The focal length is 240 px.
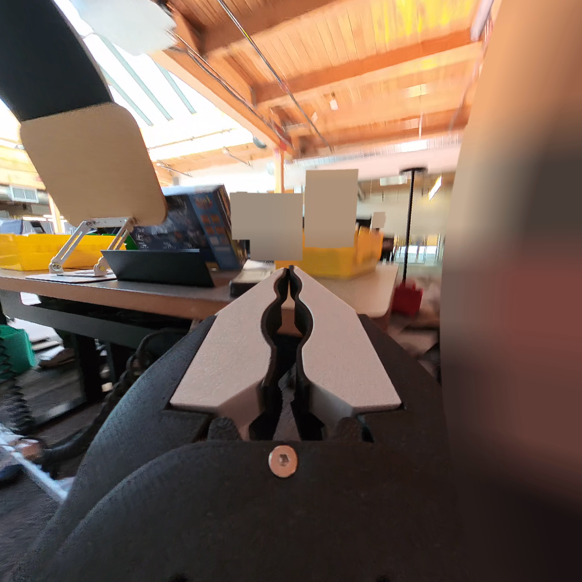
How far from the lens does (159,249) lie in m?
0.709

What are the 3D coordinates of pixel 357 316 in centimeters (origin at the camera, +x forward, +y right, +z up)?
(9.5, 2.6, -1.0)

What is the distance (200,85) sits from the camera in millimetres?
3346

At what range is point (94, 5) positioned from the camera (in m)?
1.903

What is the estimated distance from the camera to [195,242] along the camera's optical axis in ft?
2.141

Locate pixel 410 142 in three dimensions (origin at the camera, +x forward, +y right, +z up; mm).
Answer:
(4742, 2328, 2882)

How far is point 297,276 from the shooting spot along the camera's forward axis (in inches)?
4.77

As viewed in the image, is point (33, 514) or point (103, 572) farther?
point (33, 514)

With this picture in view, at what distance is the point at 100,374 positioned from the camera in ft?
4.155

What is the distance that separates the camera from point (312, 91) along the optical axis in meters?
3.929

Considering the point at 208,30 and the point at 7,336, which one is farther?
the point at 208,30

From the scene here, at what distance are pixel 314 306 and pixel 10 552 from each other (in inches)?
44.63

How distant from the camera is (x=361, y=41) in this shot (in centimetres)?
327.8

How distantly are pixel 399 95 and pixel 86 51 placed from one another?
5.588m

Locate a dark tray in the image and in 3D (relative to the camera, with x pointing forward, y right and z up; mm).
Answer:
(157, 267), at (432, -236, 41)

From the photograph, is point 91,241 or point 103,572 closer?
point 103,572

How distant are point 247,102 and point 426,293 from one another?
4235 millimetres

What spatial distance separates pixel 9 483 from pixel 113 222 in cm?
97.7
